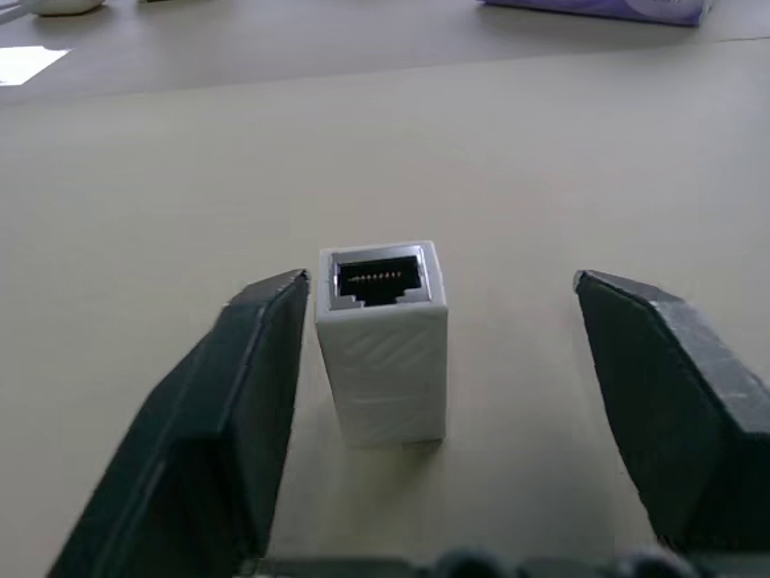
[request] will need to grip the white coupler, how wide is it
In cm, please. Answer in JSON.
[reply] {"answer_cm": 2.2}
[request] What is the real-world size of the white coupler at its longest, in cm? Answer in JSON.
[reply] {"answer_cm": 3.9}
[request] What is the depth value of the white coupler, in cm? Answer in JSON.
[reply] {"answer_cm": 9.2}
